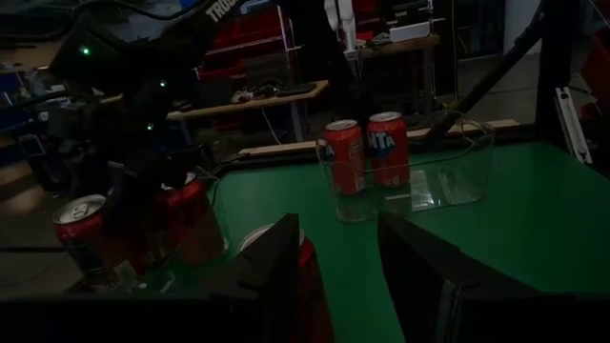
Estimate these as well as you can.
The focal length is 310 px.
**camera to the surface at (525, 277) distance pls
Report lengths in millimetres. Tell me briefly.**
317 millimetres from the camera.

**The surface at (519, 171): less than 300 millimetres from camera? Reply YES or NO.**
NO

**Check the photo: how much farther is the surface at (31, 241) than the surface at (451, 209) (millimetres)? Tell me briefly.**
The surface at (31, 241) is farther by 2151 millimetres.

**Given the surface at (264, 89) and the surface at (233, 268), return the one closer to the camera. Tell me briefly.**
The surface at (233, 268).

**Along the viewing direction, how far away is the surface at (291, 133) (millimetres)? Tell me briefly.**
2973 millimetres.

